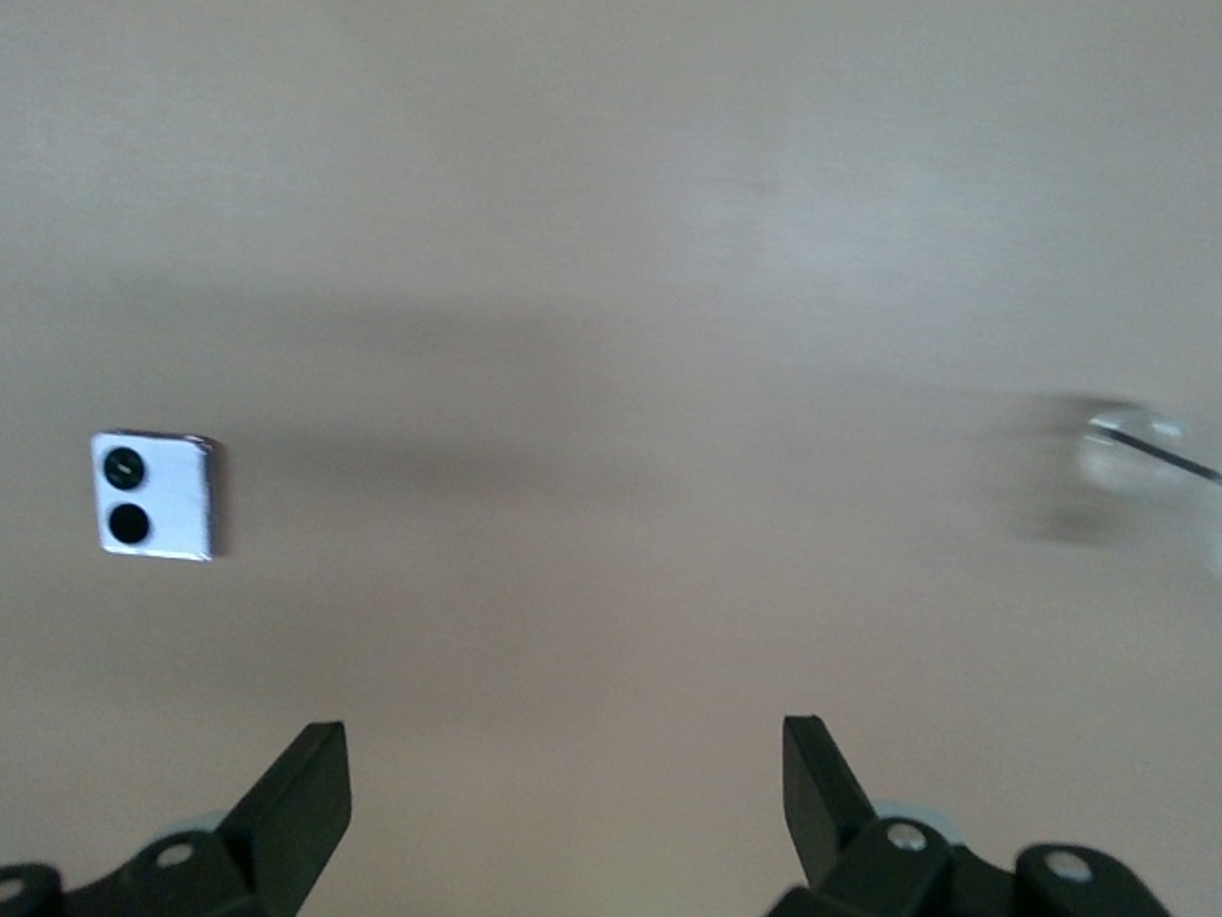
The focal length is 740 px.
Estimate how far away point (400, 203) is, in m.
0.467
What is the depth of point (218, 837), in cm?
11.2
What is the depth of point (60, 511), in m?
0.525
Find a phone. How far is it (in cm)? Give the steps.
Pixel: (157, 497)
Opposite edges: (94, 495), (216, 495)
Span in pixels = 216 − 94 = 122 px
Real span ≈ 8.0 cm
Distance = focal length × real span ÷ span in pixels = 740 × 8.0 ÷ 122 = 48.5 cm
